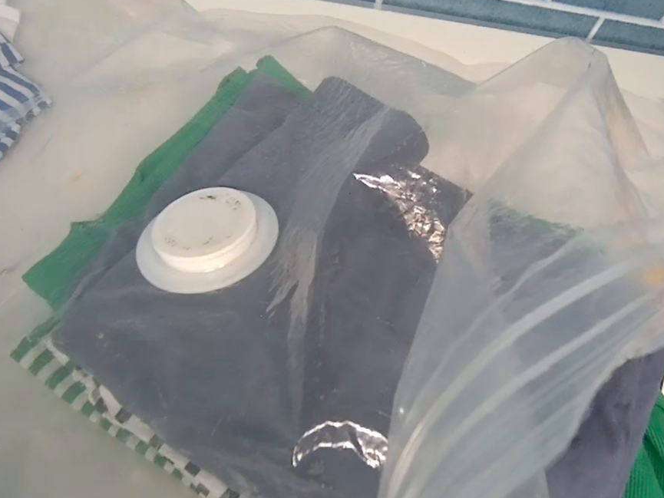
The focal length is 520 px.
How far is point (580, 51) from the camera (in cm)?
41.9
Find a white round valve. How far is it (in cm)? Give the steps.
Position in the image: (212, 237)
Edge pixels: (137, 263), (276, 216)
Apparent size = √((276 − 137)² + (263 − 216)²) = 147 px
True size ≈ 6.6 cm
Depth = focal length × true size ÷ apparent size = 520 × 6.6 ÷ 147 = 23.3 cm
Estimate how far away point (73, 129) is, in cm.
29.8
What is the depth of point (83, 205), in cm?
27.4
